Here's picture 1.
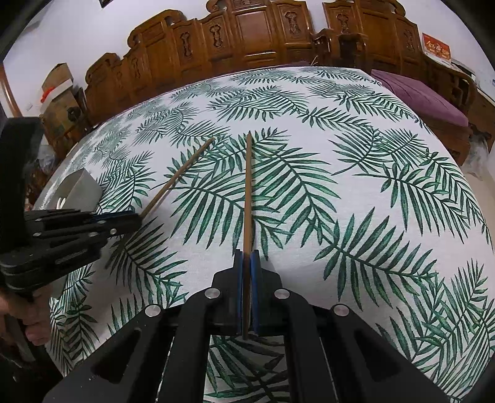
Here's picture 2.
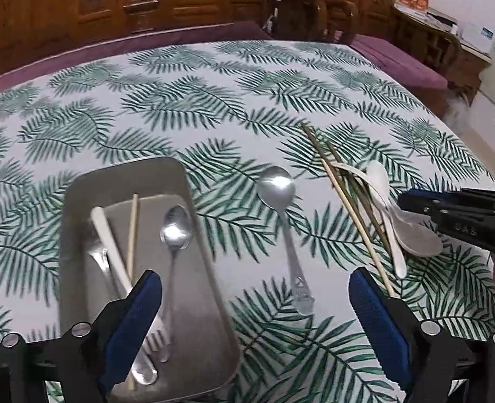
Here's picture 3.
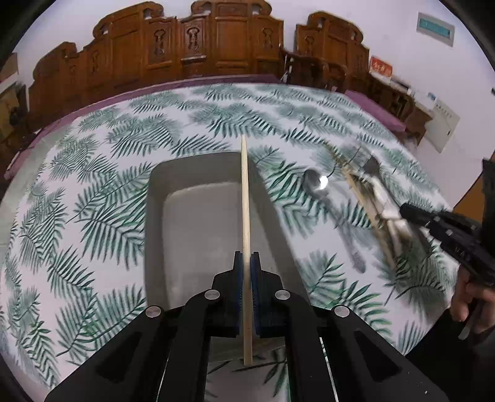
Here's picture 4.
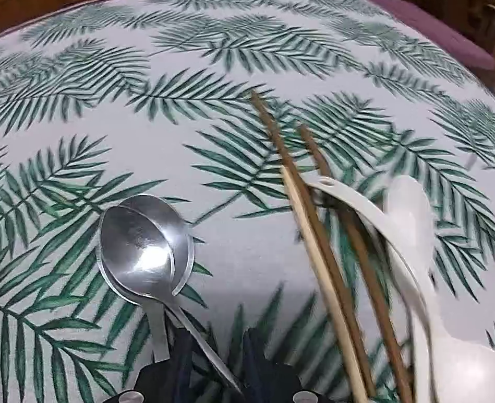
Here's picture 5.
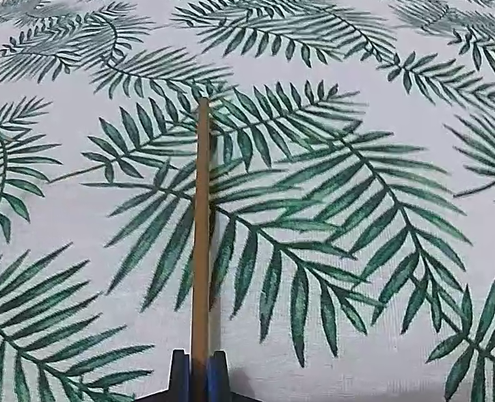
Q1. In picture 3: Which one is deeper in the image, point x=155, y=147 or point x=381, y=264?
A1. point x=155, y=147

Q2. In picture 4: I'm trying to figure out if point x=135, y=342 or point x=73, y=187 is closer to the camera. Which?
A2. point x=135, y=342

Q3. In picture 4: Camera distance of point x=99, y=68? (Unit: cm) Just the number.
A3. 26.7

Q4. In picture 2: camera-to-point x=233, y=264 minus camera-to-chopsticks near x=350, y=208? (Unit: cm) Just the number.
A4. -4.7

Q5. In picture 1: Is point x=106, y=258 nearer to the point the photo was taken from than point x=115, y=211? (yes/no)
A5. Yes.

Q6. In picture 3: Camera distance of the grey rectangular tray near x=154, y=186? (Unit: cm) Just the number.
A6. 20.0

